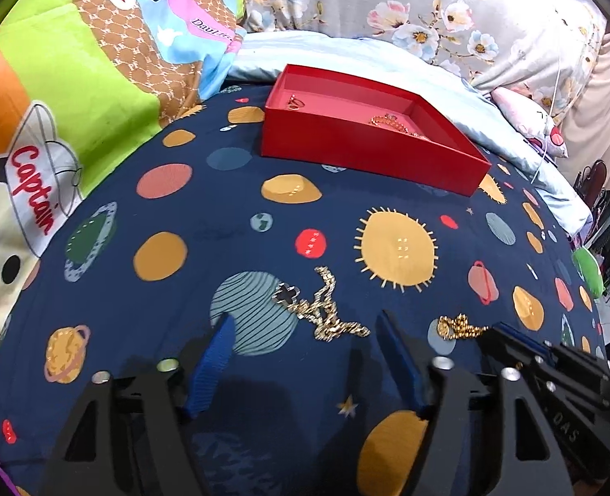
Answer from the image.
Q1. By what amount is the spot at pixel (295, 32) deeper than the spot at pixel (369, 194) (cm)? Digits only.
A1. 55.0

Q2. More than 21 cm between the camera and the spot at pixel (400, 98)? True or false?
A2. true

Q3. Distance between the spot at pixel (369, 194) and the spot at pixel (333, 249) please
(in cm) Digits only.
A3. 7.5

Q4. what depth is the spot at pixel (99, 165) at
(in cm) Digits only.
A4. 17.4

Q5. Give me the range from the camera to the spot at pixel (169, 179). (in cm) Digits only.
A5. 18.3

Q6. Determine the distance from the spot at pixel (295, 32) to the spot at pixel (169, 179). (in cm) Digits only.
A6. 101.3

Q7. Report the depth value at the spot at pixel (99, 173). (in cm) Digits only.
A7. 17.6

